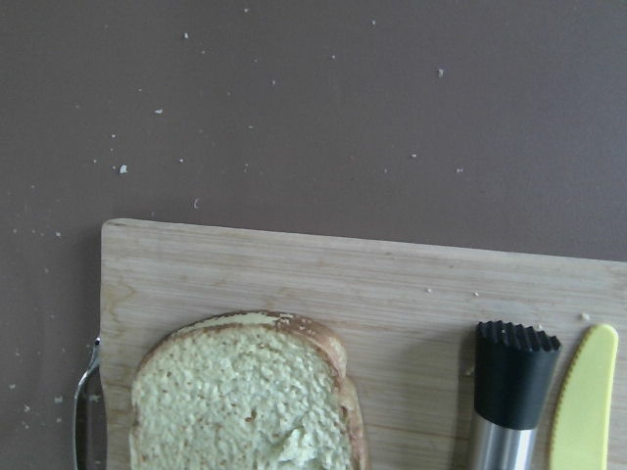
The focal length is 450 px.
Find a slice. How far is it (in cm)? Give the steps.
Position in the image: (246, 397)
Opposite edges: (130, 390), (355, 390)
Span in the image = 355 - 130 = 225 px
Physical span ≈ 10.7 cm
Distance from the camera = focal length · physical span / span in the image = 450 · 10.7 / 225 = 21.4 cm
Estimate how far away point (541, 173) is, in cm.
20.4
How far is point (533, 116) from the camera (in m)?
0.203
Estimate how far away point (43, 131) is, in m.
0.245
